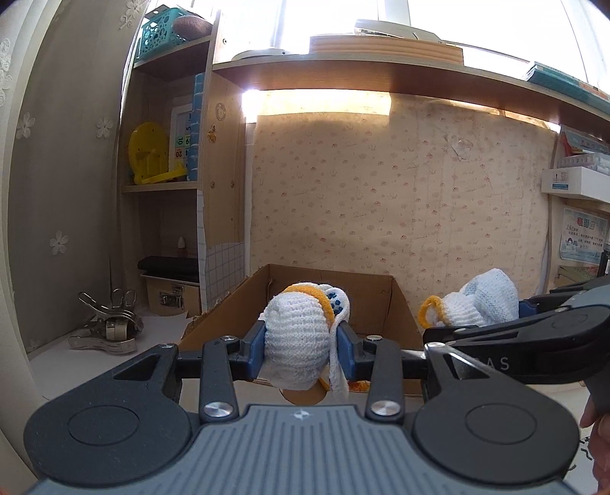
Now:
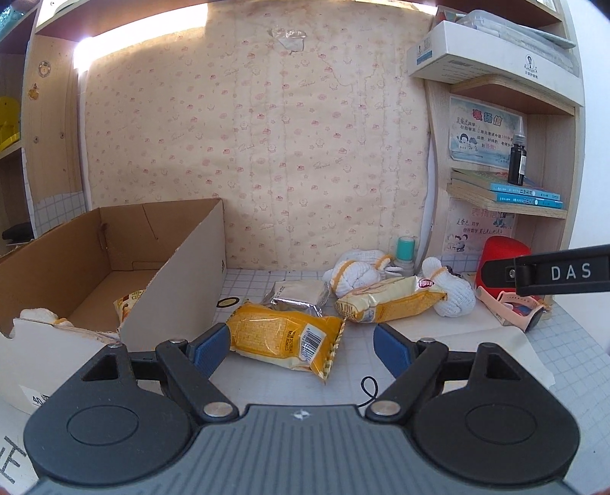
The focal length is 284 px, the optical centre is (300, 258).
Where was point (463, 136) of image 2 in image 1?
[569, 240]
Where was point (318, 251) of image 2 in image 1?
hidden
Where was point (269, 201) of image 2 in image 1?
[430, 283]
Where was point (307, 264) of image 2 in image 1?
hidden
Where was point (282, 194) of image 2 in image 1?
[441, 278]
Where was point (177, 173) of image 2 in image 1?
[355, 247]
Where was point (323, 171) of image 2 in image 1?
[474, 263]
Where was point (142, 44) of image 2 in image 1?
[324, 115]
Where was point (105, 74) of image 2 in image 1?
[280, 134]
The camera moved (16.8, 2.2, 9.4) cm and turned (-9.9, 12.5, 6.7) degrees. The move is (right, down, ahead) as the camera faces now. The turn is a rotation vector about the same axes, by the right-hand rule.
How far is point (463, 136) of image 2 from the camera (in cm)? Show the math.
Same point in image 1: (569, 240)
Lens distortion: too large to triangulate
Depth by eye ~ 33.4 cm
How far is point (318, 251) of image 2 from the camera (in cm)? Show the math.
Same point in image 1: hidden, so can't triangulate
Depth by eye ~ 44.3 cm
